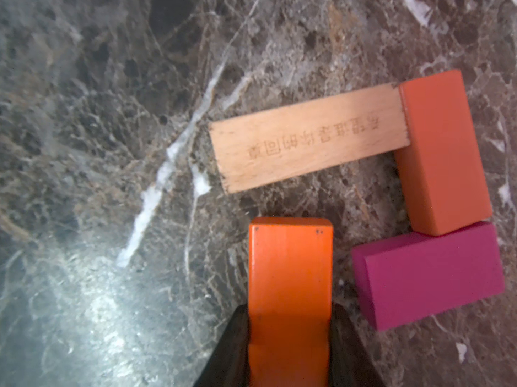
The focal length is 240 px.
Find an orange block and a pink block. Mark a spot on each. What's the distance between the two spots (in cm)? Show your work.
Orange block: pixel (290, 244), depth ≈ 8.5 cm
Pink block: pixel (420, 275), depth ≈ 9.5 cm
Offset across the image ≈ 5.4 cm
Depth offset = 9.5 − 8.5 = 1.0 cm
Total distance = √(offset across the image² + depth offset²) = √(5.4² + 1.0²) = 5.5 cm
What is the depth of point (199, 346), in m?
0.096
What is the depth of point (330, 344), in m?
0.082
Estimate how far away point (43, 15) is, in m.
0.088
